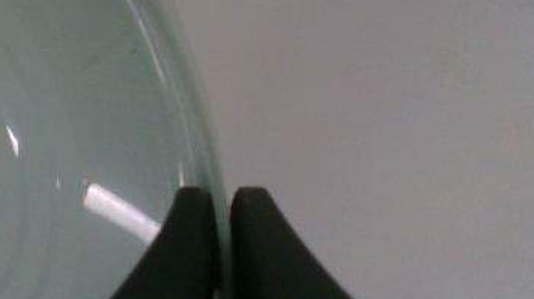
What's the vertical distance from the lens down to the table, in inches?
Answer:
6.3 in
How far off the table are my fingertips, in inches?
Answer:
2.1 in
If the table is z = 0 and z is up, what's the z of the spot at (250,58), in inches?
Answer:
0.0 in
